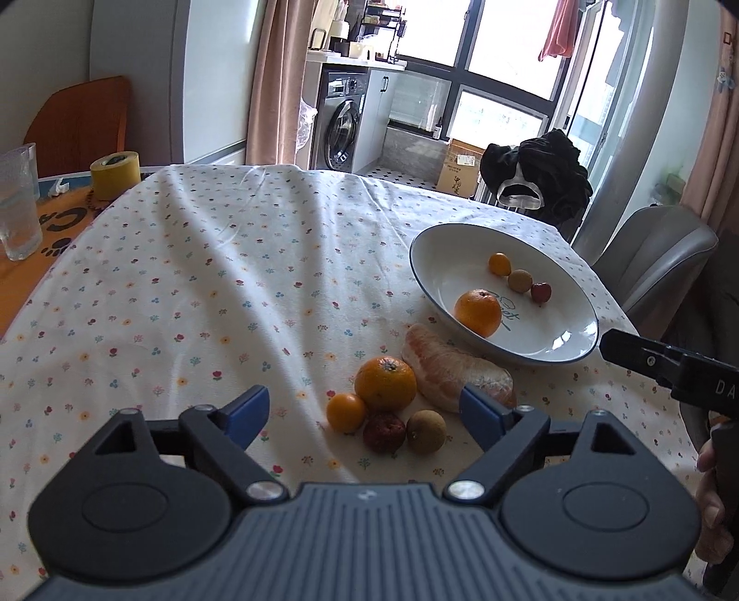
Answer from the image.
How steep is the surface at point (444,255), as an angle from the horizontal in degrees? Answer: about 38 deg
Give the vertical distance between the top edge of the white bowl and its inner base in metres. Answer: about 0.033 metres
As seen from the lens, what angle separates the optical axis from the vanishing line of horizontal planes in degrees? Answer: about 40 deg
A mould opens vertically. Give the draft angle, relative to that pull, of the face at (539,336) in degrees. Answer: about 88 deg
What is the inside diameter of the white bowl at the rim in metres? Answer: about 0.194 metres
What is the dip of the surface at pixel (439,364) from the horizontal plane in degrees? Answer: about 18 deg
